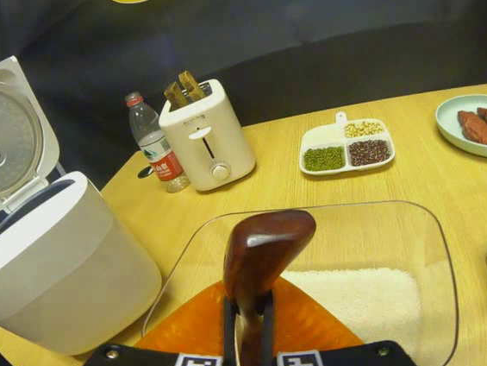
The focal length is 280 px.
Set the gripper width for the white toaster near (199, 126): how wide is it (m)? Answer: 0.12
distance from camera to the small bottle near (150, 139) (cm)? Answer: 47
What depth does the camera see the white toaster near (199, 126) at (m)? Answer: 0.42
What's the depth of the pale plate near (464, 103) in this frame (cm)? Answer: 39
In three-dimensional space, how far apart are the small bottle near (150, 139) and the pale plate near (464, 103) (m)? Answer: 0.59
